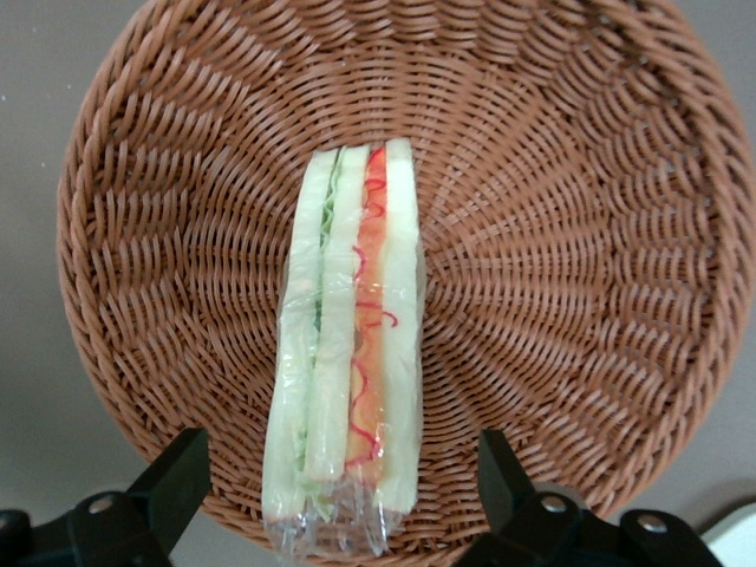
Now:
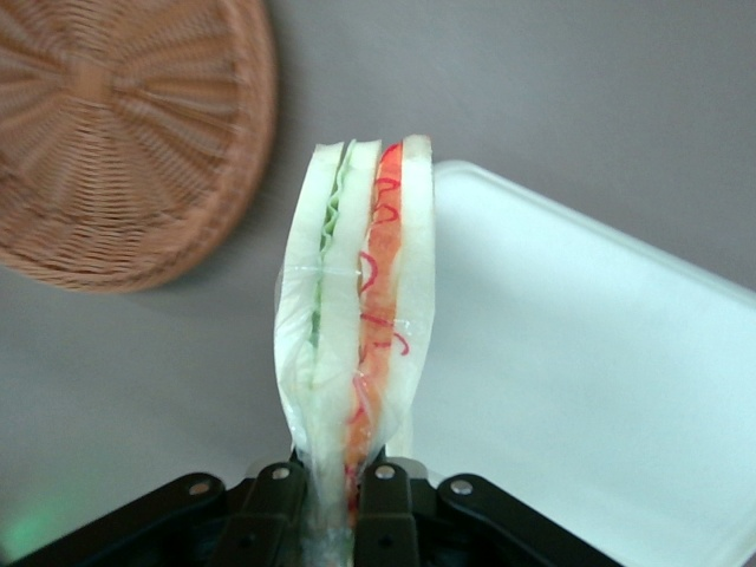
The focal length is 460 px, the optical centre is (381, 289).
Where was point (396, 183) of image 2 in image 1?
moved
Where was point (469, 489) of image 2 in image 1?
on the gripper
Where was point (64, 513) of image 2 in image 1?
out of view
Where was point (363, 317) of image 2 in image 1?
moved
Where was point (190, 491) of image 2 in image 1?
on the gripper
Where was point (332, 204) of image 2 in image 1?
moved
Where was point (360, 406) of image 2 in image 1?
moved
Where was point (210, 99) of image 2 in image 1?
[547, 349]
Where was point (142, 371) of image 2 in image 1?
out of view
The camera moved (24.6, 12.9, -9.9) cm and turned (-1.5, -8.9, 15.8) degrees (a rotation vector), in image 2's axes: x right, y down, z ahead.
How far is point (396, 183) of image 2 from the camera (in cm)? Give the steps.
Match in image 1: it moved, so can't triangulate
Depth by eye ~ 16.6 cm
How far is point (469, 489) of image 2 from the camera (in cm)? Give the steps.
Match in image 1: it moves with the camera, so can't triangulate
Depth by eye ~ 10.7 cm
